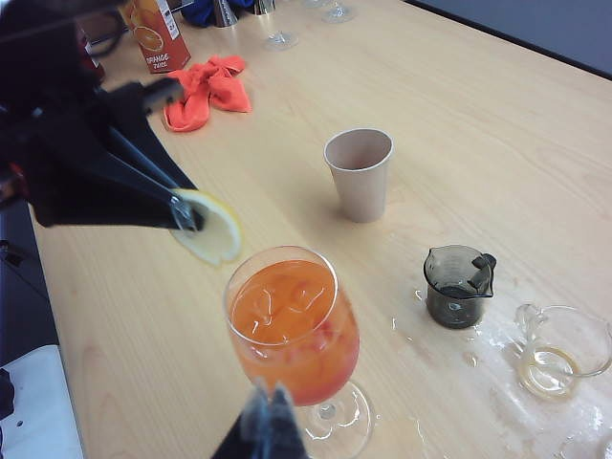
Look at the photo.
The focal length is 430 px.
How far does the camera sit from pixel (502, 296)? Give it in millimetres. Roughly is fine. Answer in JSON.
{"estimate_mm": 431}
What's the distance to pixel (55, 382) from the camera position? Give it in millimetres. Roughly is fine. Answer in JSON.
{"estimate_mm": 438}
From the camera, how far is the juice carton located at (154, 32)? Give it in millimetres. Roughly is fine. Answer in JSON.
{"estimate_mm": 789}
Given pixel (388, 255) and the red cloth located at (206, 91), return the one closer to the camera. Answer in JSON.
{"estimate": "pixel (388, 255)"}
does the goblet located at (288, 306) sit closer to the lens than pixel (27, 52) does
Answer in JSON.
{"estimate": false}
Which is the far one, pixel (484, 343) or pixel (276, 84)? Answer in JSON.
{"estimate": "pixel (276, 84)"}
